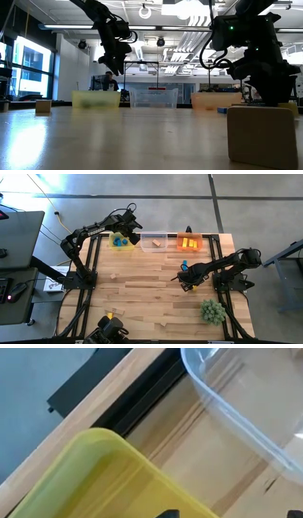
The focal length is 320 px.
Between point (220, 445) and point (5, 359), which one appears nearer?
point (220, 445)

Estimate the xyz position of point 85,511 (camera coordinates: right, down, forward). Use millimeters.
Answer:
(-49, 60, 246)

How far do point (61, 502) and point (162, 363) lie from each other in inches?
4.85

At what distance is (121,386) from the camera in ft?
0.84

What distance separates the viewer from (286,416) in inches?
9.24

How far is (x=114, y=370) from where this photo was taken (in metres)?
0.26

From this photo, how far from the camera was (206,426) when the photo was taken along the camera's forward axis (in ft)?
0.80

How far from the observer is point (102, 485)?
0.810 ft

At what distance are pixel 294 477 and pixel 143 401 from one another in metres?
0.13

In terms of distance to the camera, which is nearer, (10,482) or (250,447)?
(250,447)

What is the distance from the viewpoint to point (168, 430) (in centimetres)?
24.8

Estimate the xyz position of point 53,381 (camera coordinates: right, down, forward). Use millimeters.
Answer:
(-330, -173, 1202)

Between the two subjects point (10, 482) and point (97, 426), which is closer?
point (97, 426)

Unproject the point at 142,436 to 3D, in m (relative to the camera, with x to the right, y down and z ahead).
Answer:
(-0.006, 0.004, 0.250)

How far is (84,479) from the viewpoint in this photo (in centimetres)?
24.1

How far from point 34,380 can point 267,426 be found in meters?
1.10

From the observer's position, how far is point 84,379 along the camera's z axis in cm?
63.5

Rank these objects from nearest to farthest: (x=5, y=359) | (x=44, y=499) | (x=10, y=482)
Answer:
(x=44, y=499) → (x=10, y=482) → (x=5, y=359)

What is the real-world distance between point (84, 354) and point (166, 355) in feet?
3.33

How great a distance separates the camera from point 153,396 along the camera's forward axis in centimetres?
24.1

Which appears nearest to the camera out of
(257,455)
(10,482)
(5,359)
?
(257,455)

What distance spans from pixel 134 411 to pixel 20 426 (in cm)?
105.0

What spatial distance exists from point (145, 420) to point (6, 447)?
1.06 m
